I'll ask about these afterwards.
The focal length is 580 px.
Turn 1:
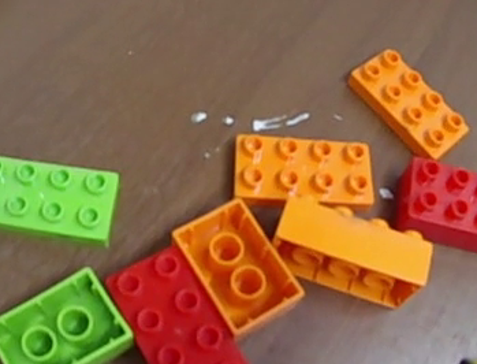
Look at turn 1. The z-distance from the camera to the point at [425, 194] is 246 mm.
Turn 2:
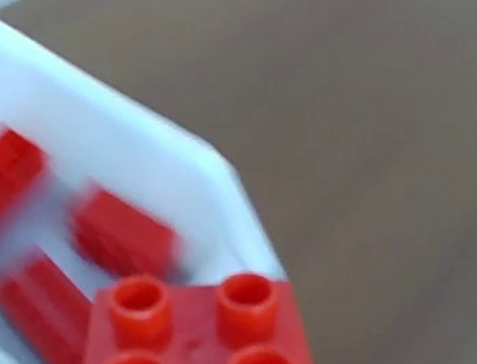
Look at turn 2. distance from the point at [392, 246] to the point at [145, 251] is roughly 139 mm
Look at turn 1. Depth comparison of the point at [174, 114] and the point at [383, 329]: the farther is the point at [174, 114].
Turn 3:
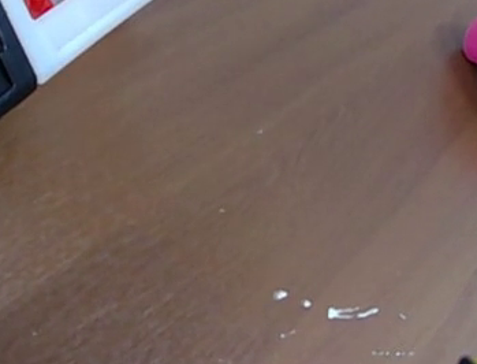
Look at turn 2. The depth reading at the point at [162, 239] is 241 mm.
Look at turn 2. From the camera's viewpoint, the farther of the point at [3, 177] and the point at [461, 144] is the point at [461, 144].
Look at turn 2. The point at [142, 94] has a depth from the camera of 338 mm.
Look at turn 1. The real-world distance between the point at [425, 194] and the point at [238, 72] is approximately 114 mm.
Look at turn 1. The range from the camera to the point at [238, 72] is 292 mm.
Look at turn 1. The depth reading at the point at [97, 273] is 233 mm.
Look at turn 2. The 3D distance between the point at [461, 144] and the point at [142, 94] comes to 209 mm.
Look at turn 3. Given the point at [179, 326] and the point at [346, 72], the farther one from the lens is the point at [346, 72].
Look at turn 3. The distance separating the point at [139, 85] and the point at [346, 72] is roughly 147 mm.
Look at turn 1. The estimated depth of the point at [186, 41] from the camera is 298 mm.
